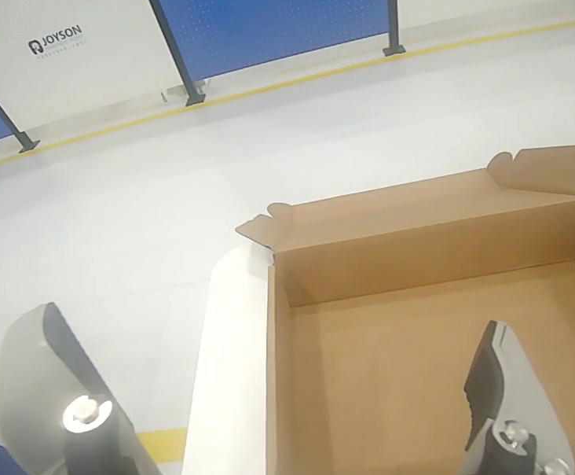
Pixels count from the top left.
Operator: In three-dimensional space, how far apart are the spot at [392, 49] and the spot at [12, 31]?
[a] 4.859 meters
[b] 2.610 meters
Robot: b
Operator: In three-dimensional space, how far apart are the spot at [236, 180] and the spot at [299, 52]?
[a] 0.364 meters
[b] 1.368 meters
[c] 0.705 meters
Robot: b
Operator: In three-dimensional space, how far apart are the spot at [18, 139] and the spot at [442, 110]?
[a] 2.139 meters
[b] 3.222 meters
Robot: b
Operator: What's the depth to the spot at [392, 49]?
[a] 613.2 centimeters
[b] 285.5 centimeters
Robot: b
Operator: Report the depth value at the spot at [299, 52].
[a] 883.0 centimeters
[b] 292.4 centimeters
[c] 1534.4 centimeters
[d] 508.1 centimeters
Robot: b
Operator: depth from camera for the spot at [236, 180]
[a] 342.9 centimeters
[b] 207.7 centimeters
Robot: b
